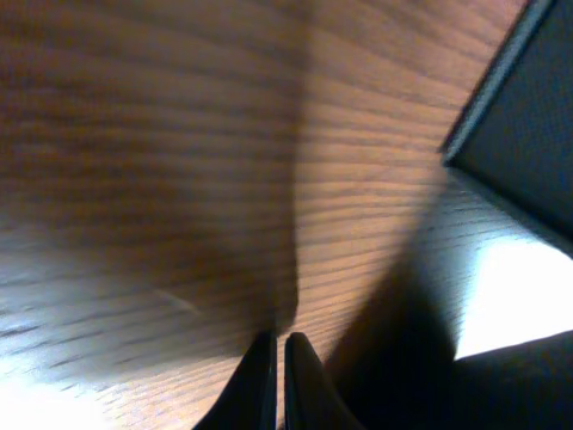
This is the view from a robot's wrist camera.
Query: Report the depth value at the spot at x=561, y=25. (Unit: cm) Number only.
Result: 7.1
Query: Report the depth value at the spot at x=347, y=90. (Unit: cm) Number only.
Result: 6.0
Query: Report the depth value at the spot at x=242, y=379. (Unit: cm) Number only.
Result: 6.8
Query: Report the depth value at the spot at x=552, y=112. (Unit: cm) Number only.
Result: 7.4
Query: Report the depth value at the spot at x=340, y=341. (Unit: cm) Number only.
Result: 12.6
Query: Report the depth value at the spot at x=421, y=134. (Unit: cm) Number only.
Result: 8.0
